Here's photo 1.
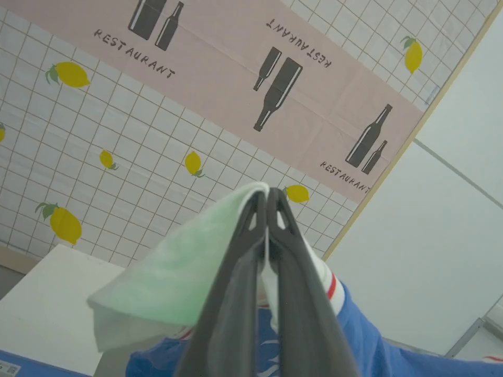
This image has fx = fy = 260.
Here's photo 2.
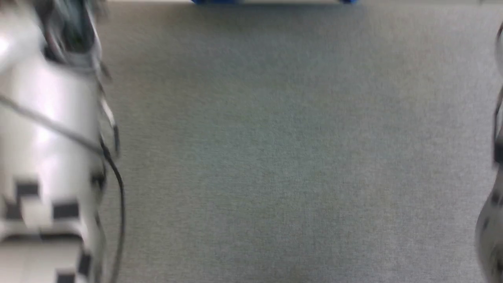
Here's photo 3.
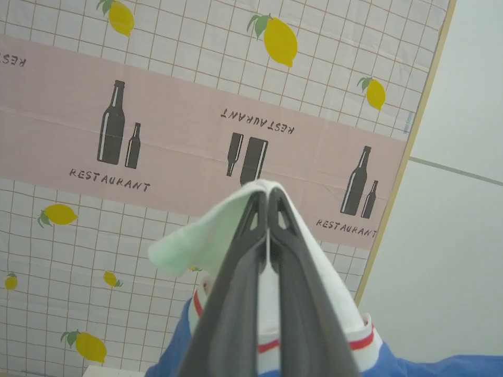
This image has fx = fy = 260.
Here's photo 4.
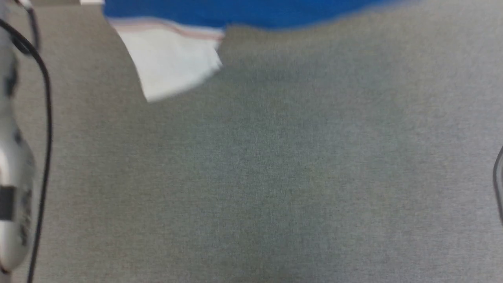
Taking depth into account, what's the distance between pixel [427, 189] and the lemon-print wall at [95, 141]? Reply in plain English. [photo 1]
The 3D distance between pixel [427, 189] and the lemon-print wall at [95, 141] comes to 113.0 cm.
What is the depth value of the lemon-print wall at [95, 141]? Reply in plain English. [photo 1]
The lemon-print wall at [95, 141] sits 58.7 cm from the camera.
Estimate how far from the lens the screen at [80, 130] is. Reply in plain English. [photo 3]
Looking through the camera, the screen at [80, 130] is about 55.0 cm away.
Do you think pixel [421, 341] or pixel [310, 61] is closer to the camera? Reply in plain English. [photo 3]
Between pixel [310, 61] and pixel [421, 341], the nearer to the camera turns out to be pixel [310, 61].
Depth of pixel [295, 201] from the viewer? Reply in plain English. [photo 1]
Seen from the camera, pixel [295, 201] lies at a depth of 70.7 cm.
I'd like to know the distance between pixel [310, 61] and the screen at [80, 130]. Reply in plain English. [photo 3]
In the real scene, pixel [310, 61] and the screen at [80, 130] are separated by 53.5 cm, point to point.
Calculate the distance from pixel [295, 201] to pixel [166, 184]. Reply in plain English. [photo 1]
The vector from pixel [295, 201] to pixel [166, 184] has a length of 34.5 cm.
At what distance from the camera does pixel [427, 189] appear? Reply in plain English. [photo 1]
The estimated depth of pixel [427, 189] from the camera is 98.8 cm.
